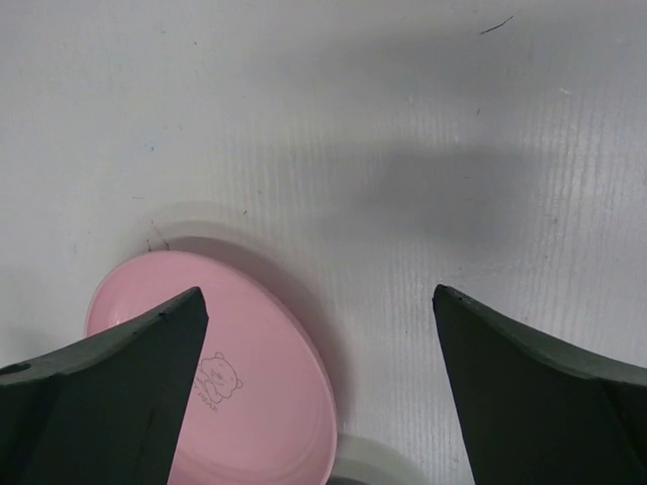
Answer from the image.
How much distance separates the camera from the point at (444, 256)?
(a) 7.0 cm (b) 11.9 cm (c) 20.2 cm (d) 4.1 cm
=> (c)
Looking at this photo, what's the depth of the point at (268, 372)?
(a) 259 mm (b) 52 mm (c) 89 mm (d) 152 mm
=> (a)
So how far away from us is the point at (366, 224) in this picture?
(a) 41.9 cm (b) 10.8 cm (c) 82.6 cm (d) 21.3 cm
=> (d)
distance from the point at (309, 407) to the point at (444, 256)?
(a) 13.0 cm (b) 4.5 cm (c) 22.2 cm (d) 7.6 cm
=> (a)
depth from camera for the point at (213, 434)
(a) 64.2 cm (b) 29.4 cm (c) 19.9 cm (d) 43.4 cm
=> (b)
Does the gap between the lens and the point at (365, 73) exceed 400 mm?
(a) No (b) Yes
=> (a)
